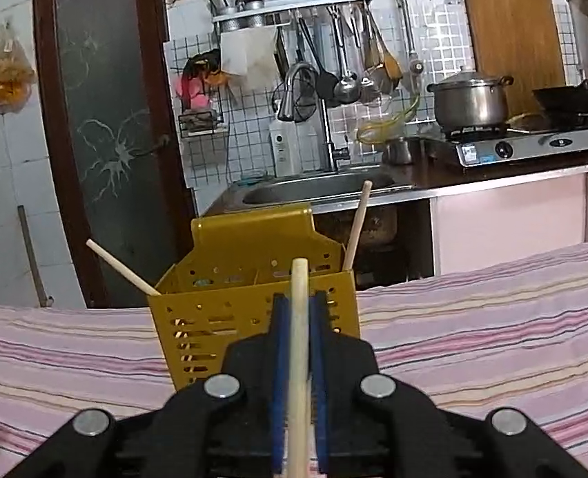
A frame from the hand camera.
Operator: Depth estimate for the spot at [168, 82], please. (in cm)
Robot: 155.9 centimeters.
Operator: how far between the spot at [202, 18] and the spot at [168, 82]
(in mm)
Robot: 289 millimeters.
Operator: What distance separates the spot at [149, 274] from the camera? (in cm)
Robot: 182.9 centimeters.
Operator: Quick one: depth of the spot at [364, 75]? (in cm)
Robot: 145.3 centimeters.
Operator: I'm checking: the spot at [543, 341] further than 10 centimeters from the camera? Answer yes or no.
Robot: Yes.
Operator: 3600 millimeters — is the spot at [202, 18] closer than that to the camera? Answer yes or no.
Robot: Yes.
